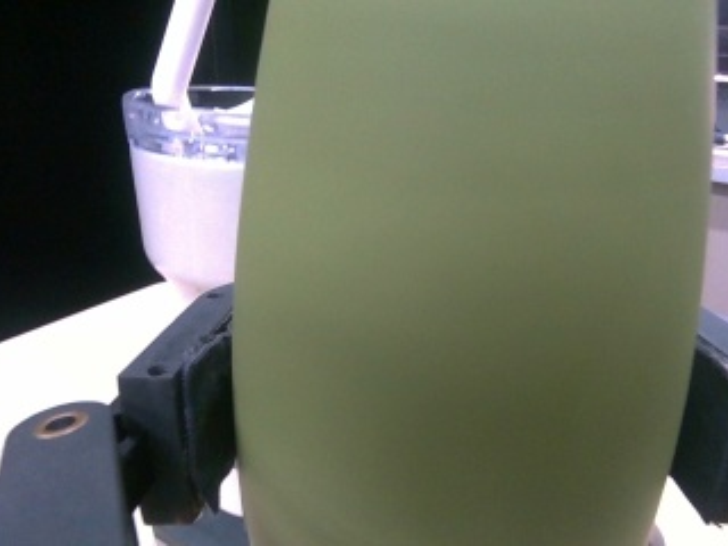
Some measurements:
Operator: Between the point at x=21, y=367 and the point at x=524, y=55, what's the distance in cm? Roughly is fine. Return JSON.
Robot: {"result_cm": 53}
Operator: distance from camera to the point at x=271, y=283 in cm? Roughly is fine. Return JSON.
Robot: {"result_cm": 6}
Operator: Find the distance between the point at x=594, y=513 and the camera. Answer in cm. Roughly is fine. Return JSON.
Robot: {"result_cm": 6}
